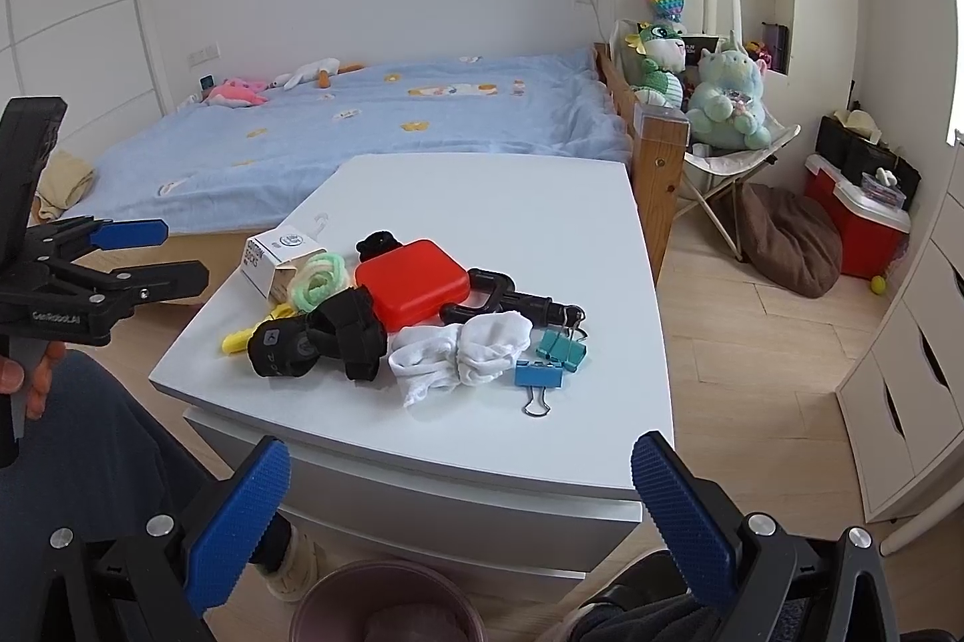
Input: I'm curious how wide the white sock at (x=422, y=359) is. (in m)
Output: About 0.033 m
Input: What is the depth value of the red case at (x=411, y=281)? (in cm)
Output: About 25.8 cm
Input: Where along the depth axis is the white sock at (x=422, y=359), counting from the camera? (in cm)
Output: About 20.2 cm
